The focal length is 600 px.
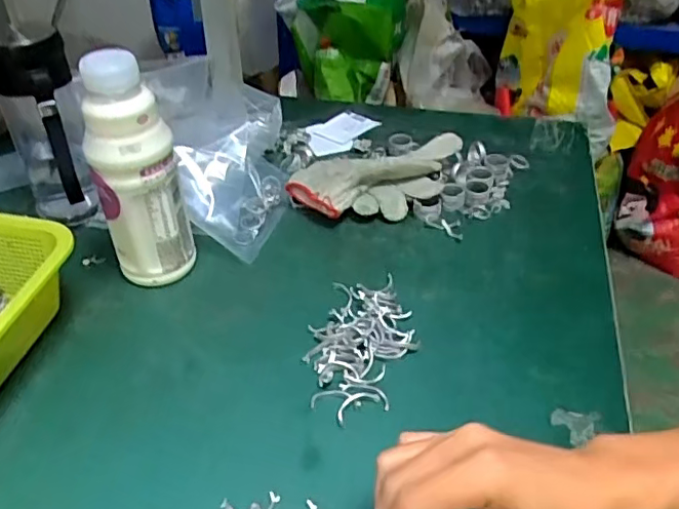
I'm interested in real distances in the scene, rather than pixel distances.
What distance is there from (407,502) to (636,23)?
1.631 meters

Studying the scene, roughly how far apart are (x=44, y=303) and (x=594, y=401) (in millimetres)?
428

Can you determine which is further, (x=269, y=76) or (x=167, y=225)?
(x=269, y=76)

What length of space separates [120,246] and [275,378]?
0.597 feet

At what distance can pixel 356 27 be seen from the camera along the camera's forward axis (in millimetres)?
1652

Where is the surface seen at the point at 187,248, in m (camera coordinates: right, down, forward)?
(-0.135, -0.005, 0.534)

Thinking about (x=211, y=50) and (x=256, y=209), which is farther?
(x=211, y=50)

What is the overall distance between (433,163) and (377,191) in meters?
0.067

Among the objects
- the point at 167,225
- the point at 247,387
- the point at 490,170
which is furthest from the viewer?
the point at 490,170

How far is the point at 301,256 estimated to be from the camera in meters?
0.571

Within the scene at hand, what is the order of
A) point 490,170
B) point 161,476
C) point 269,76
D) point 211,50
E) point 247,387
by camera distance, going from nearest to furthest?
1. point 161,476
2. point 247,387
3. point 490,170
4. point 211,50
5. point 269,76

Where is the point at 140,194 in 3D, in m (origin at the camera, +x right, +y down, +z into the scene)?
(-0.156, -0.047, 0.472)

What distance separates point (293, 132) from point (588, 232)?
0.360 metres

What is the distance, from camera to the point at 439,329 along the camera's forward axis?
0.486m

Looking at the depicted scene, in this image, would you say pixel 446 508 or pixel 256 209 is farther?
pixel 256 209

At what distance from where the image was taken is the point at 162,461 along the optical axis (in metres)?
0.400

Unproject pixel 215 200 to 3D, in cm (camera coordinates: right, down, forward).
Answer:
(-12.5, -5.4, 60.8)

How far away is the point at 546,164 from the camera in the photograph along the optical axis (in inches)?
27.19

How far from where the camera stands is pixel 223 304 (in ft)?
1.702

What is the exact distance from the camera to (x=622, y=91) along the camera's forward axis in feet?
5.395

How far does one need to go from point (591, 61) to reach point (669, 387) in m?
0.754

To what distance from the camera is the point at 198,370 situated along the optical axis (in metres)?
0.463

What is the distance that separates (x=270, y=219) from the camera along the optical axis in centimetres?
61.1
